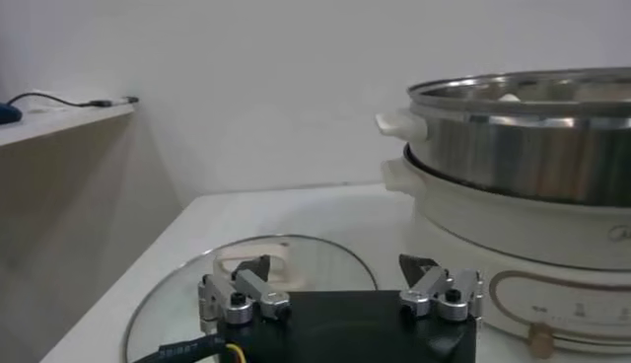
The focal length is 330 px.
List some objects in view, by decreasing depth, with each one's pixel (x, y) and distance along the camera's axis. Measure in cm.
1. dark blue object: [9, 113], 45.4 cm
2. glass pot lid: [169, 314], 37.5 cm
3. white electric cooker: [554, 274], 25.7 cm
4. stainless steel steamer pot: [562, 136], 22.0 cm

